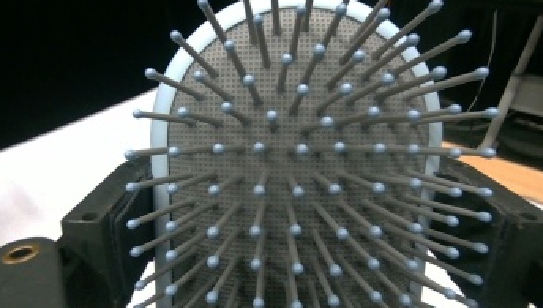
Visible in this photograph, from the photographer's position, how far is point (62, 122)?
1084 millimetres

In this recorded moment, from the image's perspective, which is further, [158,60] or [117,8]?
[158,60]

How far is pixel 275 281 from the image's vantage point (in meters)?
0.08

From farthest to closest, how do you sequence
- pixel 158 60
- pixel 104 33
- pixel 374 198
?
1. pixel 158 60
2. pixel 104 33
3. pixel 374 198

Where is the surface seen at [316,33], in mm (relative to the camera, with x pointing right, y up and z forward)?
(10, 28, 82)

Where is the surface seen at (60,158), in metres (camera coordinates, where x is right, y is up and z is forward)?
(-0.262, -0.006, 0.417)

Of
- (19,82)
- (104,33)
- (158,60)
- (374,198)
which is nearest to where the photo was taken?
(374,198)

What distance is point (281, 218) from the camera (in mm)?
80

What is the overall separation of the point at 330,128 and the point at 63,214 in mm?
347

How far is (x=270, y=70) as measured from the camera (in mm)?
80

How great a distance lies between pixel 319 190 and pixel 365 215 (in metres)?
0.01

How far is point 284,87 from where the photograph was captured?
0.256 feet

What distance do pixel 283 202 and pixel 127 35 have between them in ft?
4.20

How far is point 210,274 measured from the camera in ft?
0.27

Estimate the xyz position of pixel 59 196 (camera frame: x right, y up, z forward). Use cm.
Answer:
(-22.7, -4.6, 35.8)

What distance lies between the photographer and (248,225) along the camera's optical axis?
0.08 m

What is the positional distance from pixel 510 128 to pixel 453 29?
2.533 feet

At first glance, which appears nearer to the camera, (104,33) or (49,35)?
(49,35)

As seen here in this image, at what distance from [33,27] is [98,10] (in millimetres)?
201

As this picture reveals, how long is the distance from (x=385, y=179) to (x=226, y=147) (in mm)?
36

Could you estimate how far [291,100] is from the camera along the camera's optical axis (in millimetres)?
79

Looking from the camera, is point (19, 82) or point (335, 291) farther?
point (19, 82)

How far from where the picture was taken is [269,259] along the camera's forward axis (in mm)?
81
